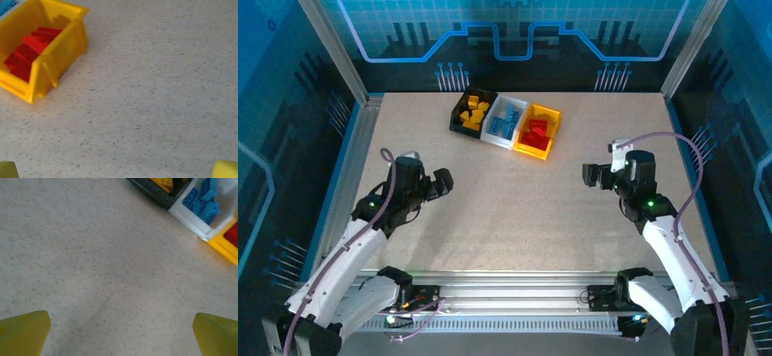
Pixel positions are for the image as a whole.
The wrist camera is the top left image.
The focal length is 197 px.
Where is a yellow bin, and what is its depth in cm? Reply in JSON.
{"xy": [58, 51], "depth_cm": 30.9}
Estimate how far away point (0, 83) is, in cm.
31.7
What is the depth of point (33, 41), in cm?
32.7
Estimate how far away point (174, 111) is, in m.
0.308
